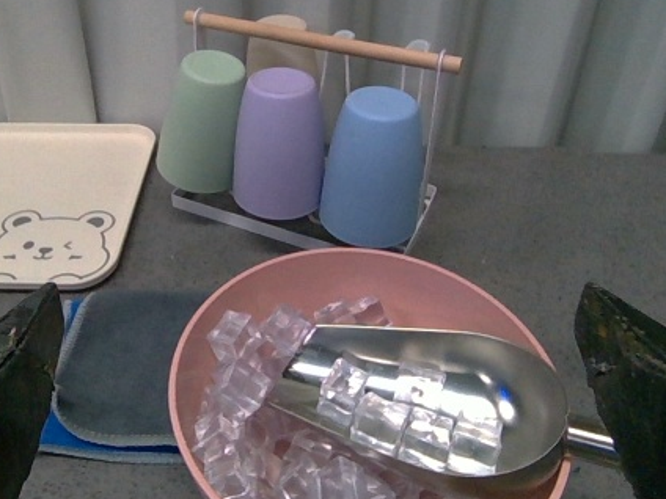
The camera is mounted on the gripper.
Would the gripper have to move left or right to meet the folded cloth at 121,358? Left.
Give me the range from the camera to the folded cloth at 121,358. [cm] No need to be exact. 44 cm.
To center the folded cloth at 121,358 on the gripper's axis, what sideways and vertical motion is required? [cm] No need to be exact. 10 cm left; 27 cm down.
